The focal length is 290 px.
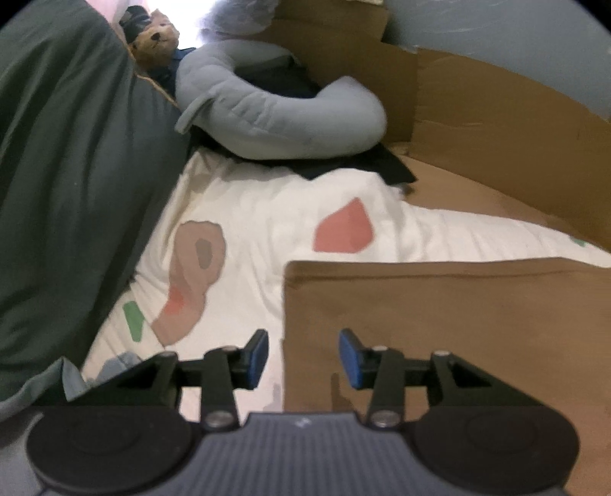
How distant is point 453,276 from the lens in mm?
261

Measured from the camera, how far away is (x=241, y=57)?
1.006 feet

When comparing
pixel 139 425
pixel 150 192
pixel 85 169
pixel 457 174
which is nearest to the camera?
pixel 139 425

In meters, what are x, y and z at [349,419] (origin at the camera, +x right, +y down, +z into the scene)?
(0.010, 0.035, 0.057)

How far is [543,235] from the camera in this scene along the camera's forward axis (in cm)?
29.6

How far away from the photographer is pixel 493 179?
0.38 meters

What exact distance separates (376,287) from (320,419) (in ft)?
0.70

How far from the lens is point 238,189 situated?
0.31 metres

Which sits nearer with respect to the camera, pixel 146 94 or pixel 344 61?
pixel 146 94

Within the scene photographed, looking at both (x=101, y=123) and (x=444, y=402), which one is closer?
(x=444, y=402)

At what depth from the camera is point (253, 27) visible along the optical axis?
0.31 m

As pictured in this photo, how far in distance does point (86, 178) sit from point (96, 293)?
0.426ft

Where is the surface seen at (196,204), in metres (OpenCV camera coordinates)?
(-0.128, -0.073, 0.311)

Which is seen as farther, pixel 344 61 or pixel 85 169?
pixel 344 61

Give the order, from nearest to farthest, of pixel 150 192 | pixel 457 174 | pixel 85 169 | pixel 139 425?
pixel 139 425
pixel 85 169
pixel 150 192
pixel 457 174

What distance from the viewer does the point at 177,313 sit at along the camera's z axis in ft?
0.91

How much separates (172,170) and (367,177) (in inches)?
8.81

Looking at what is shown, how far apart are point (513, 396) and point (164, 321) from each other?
0.998 ft

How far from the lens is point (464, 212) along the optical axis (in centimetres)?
36.1

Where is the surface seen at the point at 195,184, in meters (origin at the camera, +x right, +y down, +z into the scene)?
(-0.133, -0.098, 0.316)

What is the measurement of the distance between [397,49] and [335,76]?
0.11 m

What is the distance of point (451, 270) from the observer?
10.35 inches

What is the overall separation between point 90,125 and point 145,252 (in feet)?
0.53
